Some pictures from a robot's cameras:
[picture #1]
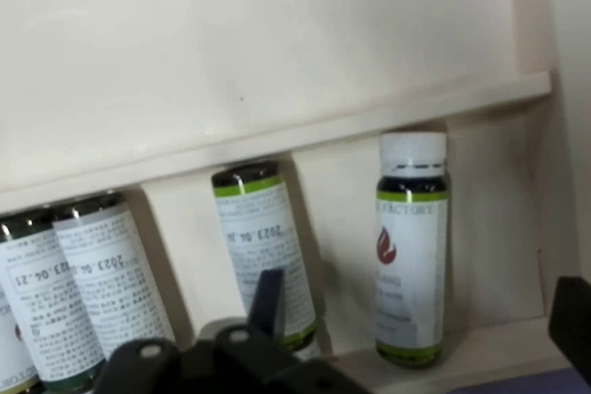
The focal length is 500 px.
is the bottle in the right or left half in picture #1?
right
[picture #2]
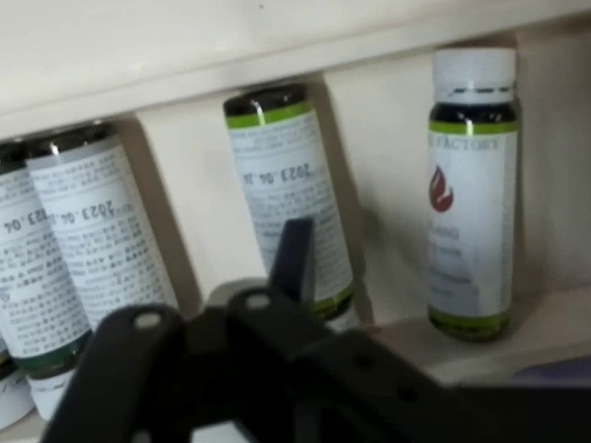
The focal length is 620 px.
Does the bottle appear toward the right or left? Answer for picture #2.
right
